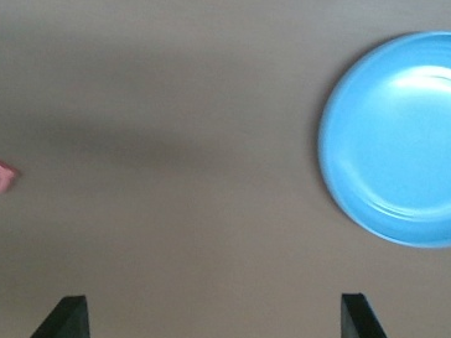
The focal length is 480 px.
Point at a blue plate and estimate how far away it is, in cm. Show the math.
Position in the image: (435, 134)
Endpoints: (435, 32), (435, 247)
Span in pixels = 247 − 32 = 215 px
Real span ≈ 19.7 cm
Distance = focal length × real span / span in pixels = 480 × 19.7 / 215 = 44.0 cm
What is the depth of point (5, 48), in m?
0.446
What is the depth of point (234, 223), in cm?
47.3
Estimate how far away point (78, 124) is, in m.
0.459
